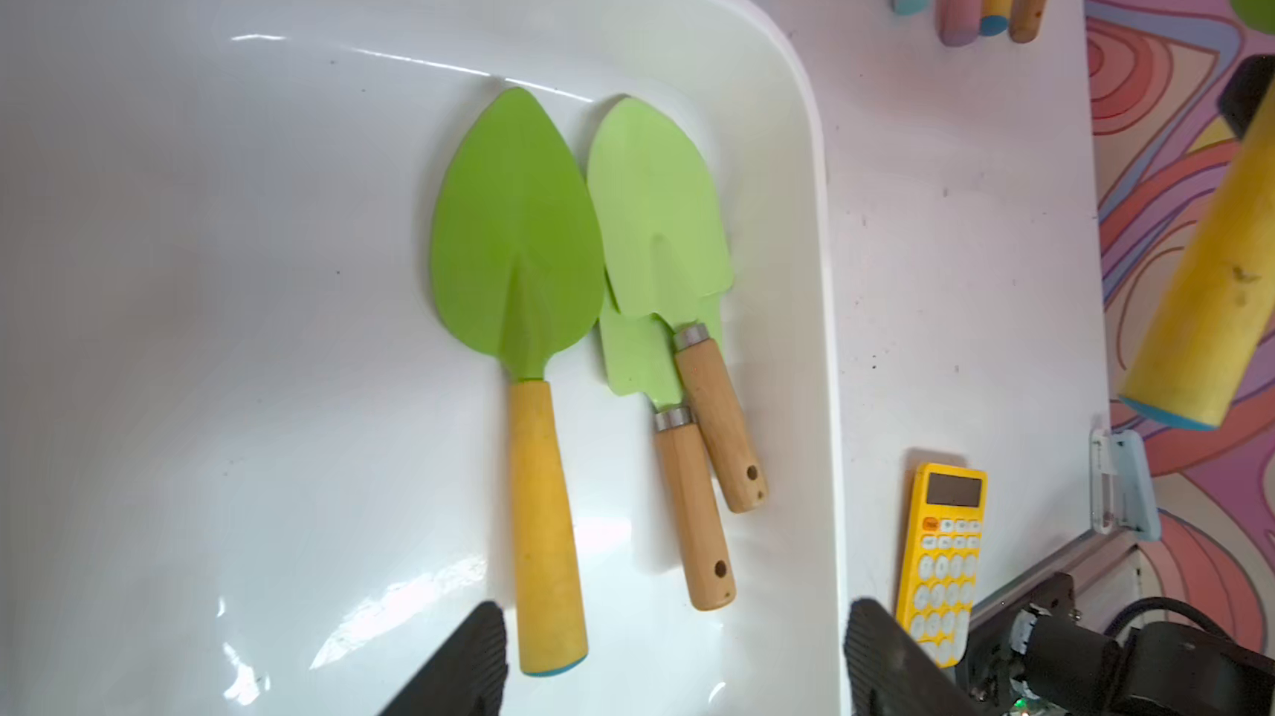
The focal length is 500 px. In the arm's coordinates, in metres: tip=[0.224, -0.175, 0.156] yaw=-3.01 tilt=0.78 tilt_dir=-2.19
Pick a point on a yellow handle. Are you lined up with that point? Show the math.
Yellow handle: pixel (546, 558)
Going straight down, the gripper lands at: (506, 509)
Gap right in the image ≈ 0.011 m
Gap up in the image ≈ -0.016 m
Image right, in the arm's axes = (cos(yaw), sin(yaw)) = (cos(-3.01), sin(-3.01)) = (-0.991, -0.131)
Image up, in the arm's axes = (-sin(yaw), cos(yaw)) = (0.131, -0.991)
Move = gap right × image right + gap up × image up = 0.011 × (-0.991, -0.131) + (-0.016) × (0.131, -0.991) = (-0.013, 0.014) m
Goal = tip + move = (0.224, -0.175) + (-0.013, 0.014) = (0.211, -0.161) m
Distance to move = √((-0.013)² + 0.014²) = 0.019 m
Lined up (within 0.02 m)? 0.019 < 0.02, so yes
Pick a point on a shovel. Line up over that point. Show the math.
Shovel: pixel (517, 249)
Going straight down, the gripper lands at: (506, 509)
Gap right in the image ≈ 0.005 m
Gap up in the image ≈ 0.097 m
Image right, in the arm's axes = (cos(yaw), sin(yaw)) = (cos(-3.01), sin(-3.01)) = (-0.991, -0.131)
Image up, in the arm's axes = (-sin(yaw), cos(yaw)) = (0.131, -0.991)
Move = gap right × image right + gap up × image up = 0.005 × (-0.991, -0.131) + 0.097 × (0.131, -0.991) = (0.008, -0.097) m
Goal = tip + move = (0.224, -0.175) + (0.008, -0.097) = (0.232, -0.272) m
Distance to move = √(0.008² + (-0.097)²) = 0.097 m
Lined up before moving (within 0.02 m)? 0.097 ≥ 0.02, so no
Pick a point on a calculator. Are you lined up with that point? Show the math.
Calculator: pixel (937, 568)
Going straight down, the gripper lands at: (506, 509)
Gap right in the image ≈ 0.301 m
Gap up in the image ≈ -0.077 m
Image right, in the arm's axes = (cos(yaw), sin(yaw)) = (cos(-3.01), sin(-3.01)) = (-0.991, -0.131)
Image up, in the arm's axes = (-sin(yaw), cos(yaw)) = (0.131, -0.991)
Move = gap right × image right + gap up × image up = 0.301 × (-0.991, -0.131) + (-0.077) × (0.131, -0.991) = (-0.308, 0.037) m
Goal = tip + move = (0.224, -0.175) + (-0.308, 0.037) = (-0.084, -0.138) m
Distance to move = √((-0.308)² + 0.037²) = 0.310 m
Lined up (within 0.02 m)? 0.310 ≥ 0.02, so no
